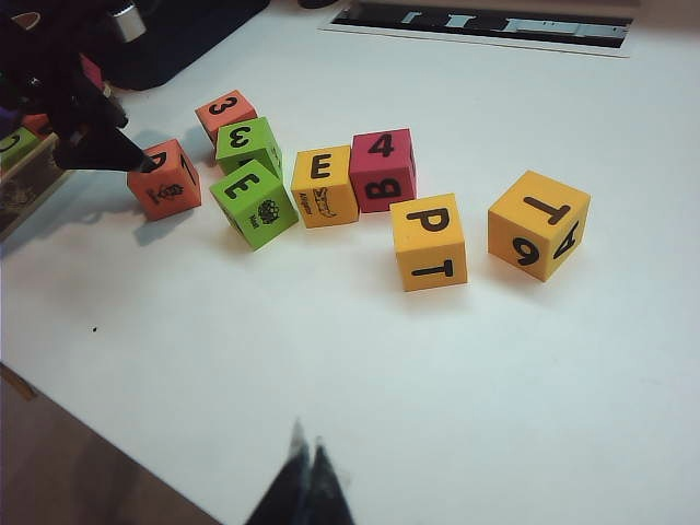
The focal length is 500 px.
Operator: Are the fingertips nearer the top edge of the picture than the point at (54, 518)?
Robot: yes
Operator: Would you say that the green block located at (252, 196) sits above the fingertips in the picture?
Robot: yes
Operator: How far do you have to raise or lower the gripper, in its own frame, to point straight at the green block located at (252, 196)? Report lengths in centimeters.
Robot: down 9.5 cm
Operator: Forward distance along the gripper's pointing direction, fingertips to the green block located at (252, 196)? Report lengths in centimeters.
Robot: 33.1 cm
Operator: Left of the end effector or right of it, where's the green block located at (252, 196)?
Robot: left
